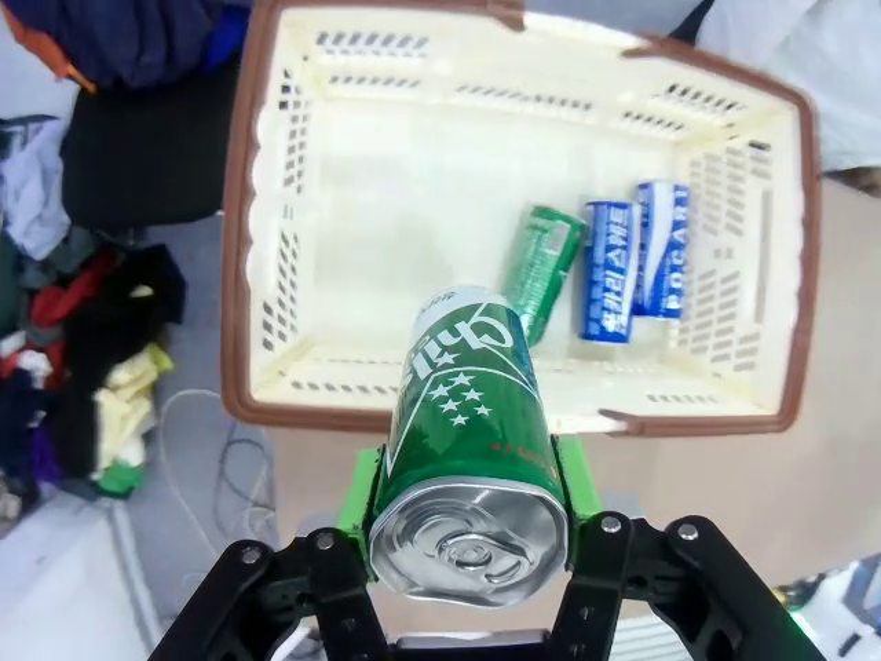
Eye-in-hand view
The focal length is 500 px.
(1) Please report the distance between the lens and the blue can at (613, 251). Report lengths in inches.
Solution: Looks like 16.6 in.
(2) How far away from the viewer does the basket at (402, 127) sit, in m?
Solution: Depth: 0.436 m.
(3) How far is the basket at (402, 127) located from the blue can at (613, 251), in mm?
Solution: ~224 mm
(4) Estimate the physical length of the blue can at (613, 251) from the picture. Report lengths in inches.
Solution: I'd put the blue can at (613, 251) at 5.0 in.
